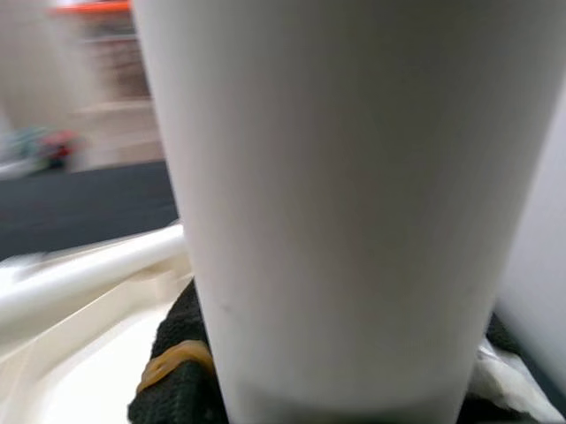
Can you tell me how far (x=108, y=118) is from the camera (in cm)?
91.0

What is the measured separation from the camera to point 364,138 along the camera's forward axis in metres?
0.040

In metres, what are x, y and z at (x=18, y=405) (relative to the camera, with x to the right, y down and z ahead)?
(-0.177, 0.128, 0.230)

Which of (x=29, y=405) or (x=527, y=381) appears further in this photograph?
(x=29, y=405)

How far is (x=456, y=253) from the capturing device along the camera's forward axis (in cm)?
4.8

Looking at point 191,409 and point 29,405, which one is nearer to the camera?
point 191,409

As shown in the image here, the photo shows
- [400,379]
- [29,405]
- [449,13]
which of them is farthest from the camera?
[29,405]

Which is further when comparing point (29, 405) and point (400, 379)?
point (29, 405)

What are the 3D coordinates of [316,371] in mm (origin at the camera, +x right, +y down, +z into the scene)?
(5, 26, 56)

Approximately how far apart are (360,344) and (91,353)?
0.889 ft

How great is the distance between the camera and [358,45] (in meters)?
0.036

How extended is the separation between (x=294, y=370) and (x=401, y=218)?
0.031 meters

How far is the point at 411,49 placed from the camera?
0.118 feet

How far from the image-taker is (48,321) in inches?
10.35

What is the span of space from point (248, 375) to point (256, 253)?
1.05 inches

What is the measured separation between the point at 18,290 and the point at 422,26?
1.120 ft

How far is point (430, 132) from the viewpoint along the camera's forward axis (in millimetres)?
40

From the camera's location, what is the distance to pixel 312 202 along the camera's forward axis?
0.044m

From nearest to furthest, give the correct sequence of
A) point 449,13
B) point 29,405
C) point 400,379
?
point 449,13 → point 400,379 → point 29,405

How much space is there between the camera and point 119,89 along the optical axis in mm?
901

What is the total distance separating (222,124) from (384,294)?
3.1cm

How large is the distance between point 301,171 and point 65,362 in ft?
0.947

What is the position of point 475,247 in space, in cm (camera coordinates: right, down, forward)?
(2.6, 0.5, 4.8)
